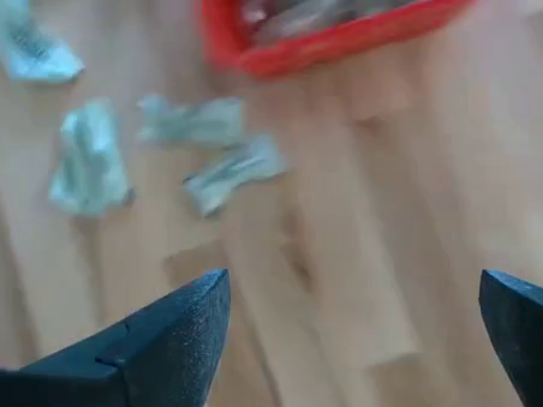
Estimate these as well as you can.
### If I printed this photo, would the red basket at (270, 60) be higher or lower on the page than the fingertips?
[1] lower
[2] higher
[2] higher

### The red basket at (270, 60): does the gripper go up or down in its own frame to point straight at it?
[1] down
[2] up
[2] up

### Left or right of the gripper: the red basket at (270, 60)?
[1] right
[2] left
[2] left

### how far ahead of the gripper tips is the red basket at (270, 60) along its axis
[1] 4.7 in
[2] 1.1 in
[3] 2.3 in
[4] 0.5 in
[1] 4.7 in

